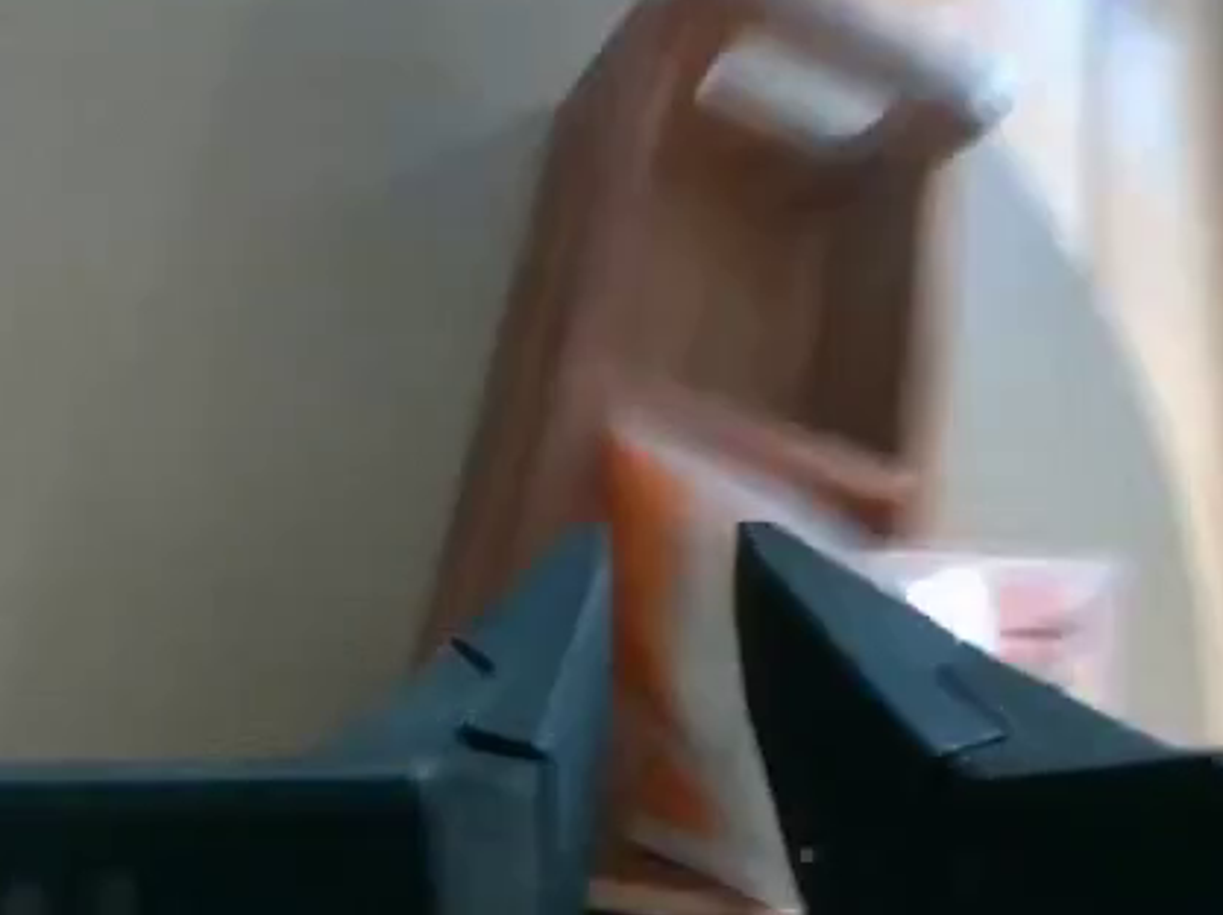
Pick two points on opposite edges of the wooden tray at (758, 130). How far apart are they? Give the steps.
Actual size ≈ 8.5 cm
Edge pixels: (515, 284), (923, 390)
Apparent size = √((923 - 515)² + (390 - 284)²) = 422 px
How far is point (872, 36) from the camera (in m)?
0.18
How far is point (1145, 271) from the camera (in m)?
0.30
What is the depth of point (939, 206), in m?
0.20
